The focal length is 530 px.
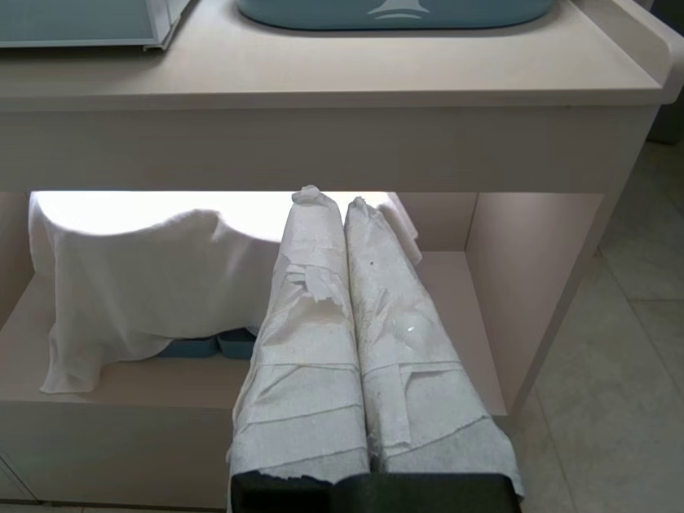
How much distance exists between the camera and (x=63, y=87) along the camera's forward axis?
431mm

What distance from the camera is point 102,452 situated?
0.863m

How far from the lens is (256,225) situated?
0.677 metres

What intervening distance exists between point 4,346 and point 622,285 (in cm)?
147.3

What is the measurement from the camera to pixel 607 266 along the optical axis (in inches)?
60.71

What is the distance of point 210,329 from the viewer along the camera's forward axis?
30.35 inches

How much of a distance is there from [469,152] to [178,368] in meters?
0.561

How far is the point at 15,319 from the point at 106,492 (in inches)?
14.75

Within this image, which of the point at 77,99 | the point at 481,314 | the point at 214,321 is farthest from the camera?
the point at 481,314

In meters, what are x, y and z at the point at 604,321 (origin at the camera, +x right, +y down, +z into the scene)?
(0.666, 0.166, 1.407)

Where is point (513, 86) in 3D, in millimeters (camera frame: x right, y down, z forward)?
(136, -137, 435)

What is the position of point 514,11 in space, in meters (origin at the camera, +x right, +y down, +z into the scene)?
(0.164, -0.236, 0.520)

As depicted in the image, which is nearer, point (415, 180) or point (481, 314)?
point (415, 180)

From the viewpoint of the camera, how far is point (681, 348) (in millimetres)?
1365

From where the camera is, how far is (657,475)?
1.146 m

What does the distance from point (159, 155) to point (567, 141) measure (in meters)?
0.362

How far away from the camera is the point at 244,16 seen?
0.545m

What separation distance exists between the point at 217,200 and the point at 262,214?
0.211 ft

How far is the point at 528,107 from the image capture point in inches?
17.72

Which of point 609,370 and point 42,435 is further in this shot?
point 609,370

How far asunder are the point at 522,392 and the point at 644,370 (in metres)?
0.755

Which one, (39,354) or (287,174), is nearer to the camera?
(287,174)

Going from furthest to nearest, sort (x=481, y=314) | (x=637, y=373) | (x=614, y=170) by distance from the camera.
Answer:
(x=637, y=373) → (x=481, y=314) → (x=614, y=170)
